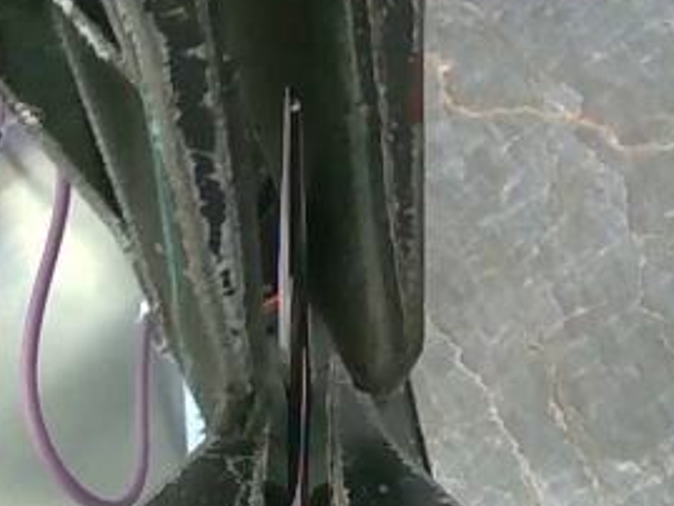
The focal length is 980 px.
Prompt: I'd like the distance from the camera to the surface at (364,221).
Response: 11.1cm

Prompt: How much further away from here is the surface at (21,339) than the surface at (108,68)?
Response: 54.0cm

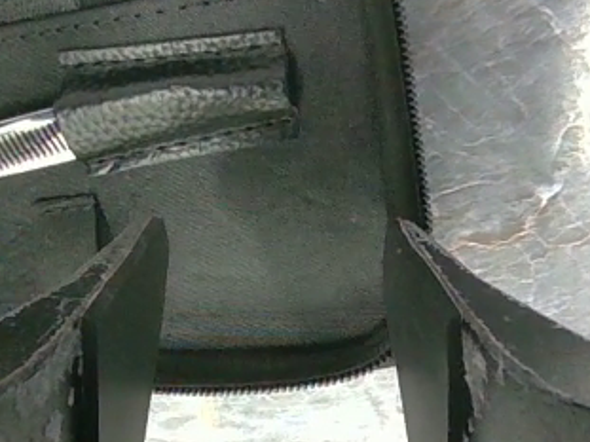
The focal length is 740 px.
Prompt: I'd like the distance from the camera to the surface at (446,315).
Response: 9.9cm

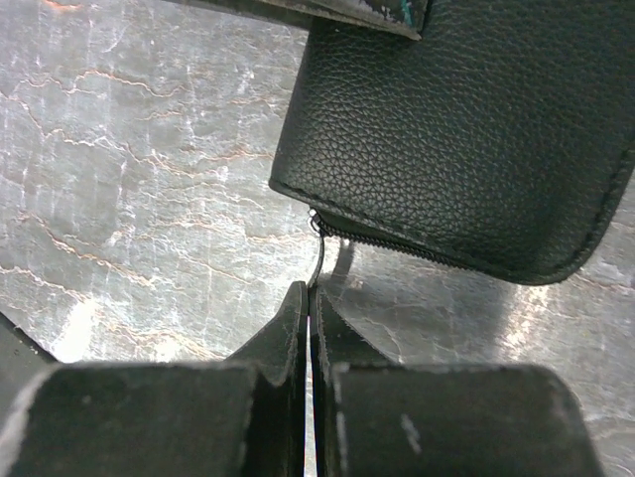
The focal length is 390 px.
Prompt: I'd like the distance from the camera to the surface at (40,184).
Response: 21.5cm

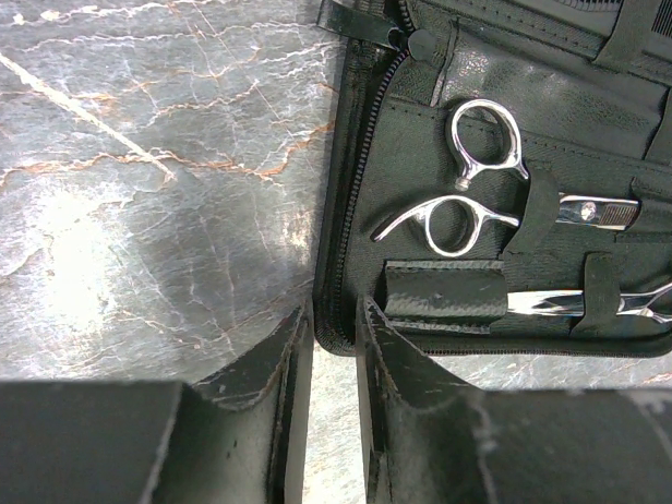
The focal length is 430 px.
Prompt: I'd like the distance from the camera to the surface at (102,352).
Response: 13.1cm

